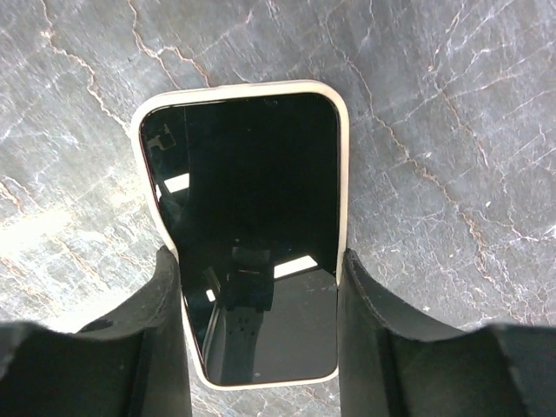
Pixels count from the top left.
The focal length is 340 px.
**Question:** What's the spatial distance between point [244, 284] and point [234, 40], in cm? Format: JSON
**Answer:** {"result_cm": 10.0}

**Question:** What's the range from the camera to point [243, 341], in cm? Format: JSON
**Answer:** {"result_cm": 17.2}

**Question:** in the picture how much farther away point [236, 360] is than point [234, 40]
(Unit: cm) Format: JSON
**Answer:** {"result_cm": 6.5}

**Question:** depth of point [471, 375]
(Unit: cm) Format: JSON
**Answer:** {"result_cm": 3.1}

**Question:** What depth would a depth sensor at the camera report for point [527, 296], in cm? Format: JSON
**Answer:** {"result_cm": 17.7}

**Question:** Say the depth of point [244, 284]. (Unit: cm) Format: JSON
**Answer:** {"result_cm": 15.6}

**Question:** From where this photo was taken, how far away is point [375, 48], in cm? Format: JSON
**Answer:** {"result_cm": 11.7}

